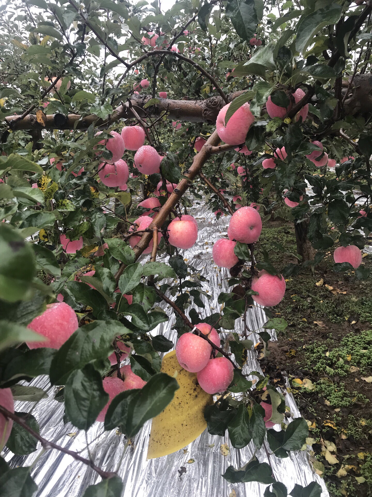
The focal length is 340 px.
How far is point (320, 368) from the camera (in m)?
1.717
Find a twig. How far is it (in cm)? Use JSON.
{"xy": [217, 193], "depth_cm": 78.4}
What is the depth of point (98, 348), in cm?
36.9
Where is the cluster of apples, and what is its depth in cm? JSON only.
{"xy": [203, 360], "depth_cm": 75.6}
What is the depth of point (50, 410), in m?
1.555
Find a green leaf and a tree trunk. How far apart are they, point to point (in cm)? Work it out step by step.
Green leaf: pixel (84, 348), depth ≈ 37.3 cm
Tree trunk: pixel (303, 241), depth ≈ 241.2 cm
Difference across the image ≈ 94.7 cm
Depth difference = 241.2 - 37.3 = 203.9 cm
Total distance = sqrt(difference across the image^2 + depth difference^2) = sqrt(94.7^2 + 203.9^2) = 224.8 cm
